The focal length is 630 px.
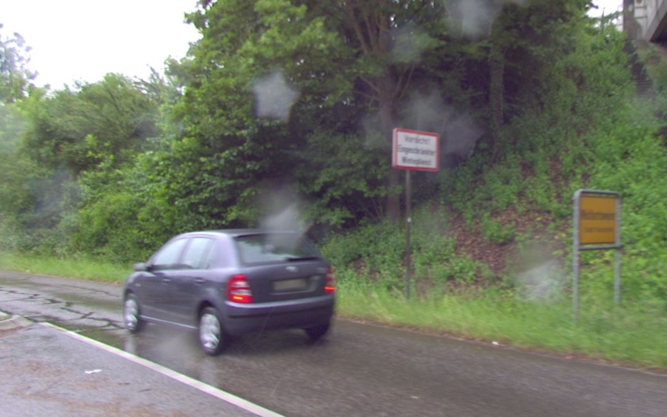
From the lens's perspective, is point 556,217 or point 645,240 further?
point 556,217

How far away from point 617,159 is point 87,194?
2030 cm

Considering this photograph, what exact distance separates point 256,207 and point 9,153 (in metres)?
19.7

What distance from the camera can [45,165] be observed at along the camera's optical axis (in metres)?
27.4

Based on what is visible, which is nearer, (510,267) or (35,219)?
(510,267)

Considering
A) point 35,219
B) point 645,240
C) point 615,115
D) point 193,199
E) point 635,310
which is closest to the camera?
point 635,310

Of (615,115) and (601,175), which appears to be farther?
(615,115)

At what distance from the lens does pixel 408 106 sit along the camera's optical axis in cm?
1875

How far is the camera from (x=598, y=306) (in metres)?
8.16

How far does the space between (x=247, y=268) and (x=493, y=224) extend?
7.23 metres

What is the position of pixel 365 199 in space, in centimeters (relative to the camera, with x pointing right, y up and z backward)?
(87, 22, -1623)

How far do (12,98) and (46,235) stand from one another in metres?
17.4

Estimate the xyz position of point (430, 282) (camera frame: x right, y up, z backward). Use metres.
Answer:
(1.95, -1.42, -12.27)

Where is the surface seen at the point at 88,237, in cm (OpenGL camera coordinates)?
(-821, -98, -2286)

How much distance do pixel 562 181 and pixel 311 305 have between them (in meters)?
8.49

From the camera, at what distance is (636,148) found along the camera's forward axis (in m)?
12.7

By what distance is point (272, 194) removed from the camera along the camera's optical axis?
16.6 metres

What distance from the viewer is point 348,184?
50.7ft

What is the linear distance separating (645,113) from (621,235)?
7949 mm

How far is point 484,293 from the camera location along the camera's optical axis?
10281 millimetres

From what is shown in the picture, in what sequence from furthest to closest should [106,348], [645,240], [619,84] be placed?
[106,348], [619,84], [645,240]

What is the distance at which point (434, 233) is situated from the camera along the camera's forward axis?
14.3m

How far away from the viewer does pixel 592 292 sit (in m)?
8.78
